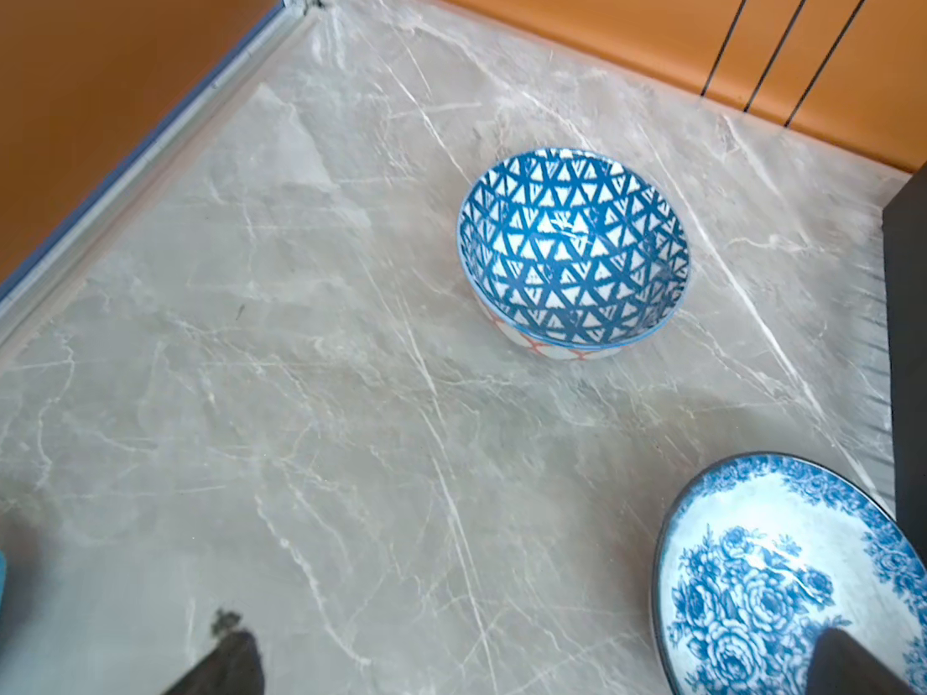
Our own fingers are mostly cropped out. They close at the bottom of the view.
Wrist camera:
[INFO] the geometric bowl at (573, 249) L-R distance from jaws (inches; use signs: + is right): 1
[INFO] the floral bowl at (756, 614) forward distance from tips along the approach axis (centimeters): 11
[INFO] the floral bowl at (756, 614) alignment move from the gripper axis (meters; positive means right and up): (0.10, -0.13)
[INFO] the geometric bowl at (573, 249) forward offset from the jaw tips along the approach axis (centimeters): 26
